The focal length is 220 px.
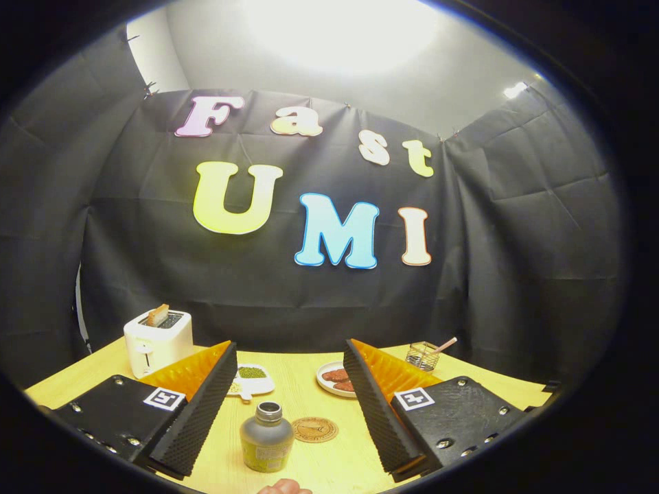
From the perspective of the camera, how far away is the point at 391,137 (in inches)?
40.93

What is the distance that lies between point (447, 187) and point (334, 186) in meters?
0.71

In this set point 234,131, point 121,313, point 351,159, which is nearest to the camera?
point 121,313

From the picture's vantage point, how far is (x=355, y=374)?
0.11 m

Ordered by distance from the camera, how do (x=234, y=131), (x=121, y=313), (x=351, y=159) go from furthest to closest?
(x=351, y=159) → (x=234, y=131) → (x=121, y=313)

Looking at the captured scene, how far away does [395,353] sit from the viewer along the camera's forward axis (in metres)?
0.71

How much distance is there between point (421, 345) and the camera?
66.5cm

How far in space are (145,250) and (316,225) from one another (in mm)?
595

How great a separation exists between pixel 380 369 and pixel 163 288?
72.1 centimetres

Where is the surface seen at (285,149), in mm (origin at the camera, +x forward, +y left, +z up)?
(798, 156, 440)

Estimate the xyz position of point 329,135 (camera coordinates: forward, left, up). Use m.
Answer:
(0.888, -0.018, 0.566)

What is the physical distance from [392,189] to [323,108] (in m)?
0.57

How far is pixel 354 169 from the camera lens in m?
0.90

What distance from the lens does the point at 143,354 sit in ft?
0.88

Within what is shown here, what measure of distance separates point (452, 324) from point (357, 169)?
3.157 feet

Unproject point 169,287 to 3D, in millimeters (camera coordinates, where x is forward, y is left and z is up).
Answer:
(570, 498, -147)

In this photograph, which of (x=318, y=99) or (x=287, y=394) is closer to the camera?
(x=287, y=394)

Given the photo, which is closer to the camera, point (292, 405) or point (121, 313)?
point (292, 405)

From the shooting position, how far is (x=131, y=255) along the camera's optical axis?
1.721 ft

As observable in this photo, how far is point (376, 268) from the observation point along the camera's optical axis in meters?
0.86

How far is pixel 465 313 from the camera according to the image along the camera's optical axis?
3.001ft

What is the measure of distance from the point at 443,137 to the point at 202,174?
1.46 metres

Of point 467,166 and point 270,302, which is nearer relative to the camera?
point 270,302
